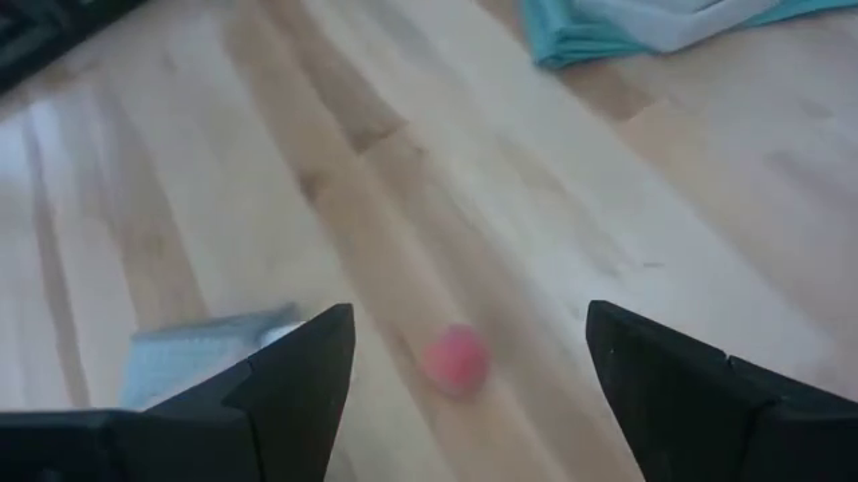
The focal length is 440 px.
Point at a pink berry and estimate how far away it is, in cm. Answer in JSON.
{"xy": [455, 358], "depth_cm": 20.7}
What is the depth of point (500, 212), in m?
0.249
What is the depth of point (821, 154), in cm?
22.0
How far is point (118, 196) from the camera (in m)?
0.322
